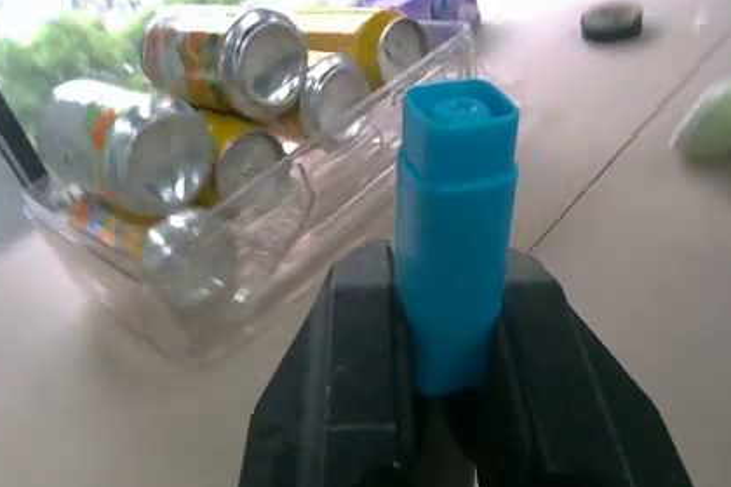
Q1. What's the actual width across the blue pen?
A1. about 1.1 centimetres

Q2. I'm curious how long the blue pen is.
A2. about 3.4 centimetres

